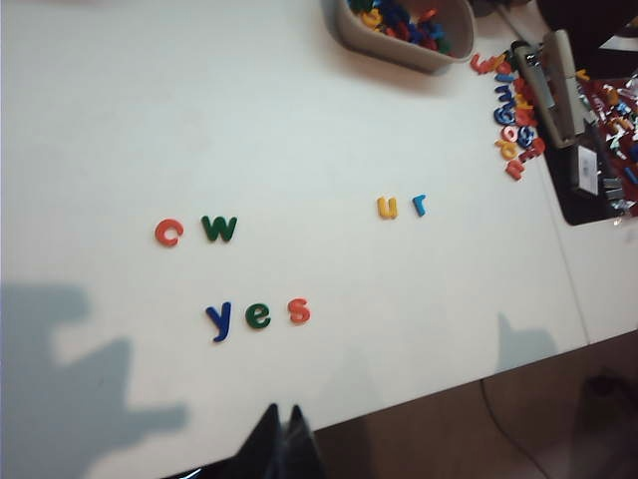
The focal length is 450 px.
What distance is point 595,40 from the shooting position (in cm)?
73.8

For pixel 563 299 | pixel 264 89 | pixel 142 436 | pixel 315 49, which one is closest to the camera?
pixel 142 436

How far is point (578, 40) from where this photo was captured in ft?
2.418

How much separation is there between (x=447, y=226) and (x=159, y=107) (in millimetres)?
343

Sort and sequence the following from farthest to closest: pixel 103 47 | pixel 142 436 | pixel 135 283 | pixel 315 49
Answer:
pixel 315 49 > pixel 103 47 > pixel 135 283 > pixel 142 436

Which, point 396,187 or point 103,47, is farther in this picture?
point 396,187

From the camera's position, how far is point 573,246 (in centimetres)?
63.0

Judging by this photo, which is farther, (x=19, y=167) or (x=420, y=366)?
(x=420, y=366)

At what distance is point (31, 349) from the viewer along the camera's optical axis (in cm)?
34.8

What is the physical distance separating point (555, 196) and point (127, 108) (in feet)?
1.823

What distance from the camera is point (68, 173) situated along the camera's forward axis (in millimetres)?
390

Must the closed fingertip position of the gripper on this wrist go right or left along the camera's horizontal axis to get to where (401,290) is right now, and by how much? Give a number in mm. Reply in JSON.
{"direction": "right", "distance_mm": 90}

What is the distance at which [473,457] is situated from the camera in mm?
1376

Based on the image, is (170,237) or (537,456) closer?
(170,237)

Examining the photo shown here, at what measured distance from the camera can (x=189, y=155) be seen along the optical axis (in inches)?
17.23

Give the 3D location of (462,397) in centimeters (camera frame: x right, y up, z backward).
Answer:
(41.8, -48.7, -141.1)

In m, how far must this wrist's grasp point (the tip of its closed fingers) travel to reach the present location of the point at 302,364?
0.346

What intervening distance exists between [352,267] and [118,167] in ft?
0.804

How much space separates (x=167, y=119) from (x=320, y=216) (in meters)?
0.177

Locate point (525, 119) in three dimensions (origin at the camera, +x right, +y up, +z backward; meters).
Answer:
(0.282, 0.173, -0.647)

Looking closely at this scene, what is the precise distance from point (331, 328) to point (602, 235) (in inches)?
17.99

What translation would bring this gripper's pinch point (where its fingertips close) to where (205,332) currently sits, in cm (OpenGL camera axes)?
(-9.9, -4.4, -30.8)

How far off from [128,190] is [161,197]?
0.094 ft

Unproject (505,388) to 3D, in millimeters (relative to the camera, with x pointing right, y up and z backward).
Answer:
(583, -483, -1486)

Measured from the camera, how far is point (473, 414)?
1.412 meters

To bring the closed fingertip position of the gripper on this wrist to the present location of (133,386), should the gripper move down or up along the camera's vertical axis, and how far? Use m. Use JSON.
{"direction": "down", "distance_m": 0.081}

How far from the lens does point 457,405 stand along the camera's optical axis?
1397 mm
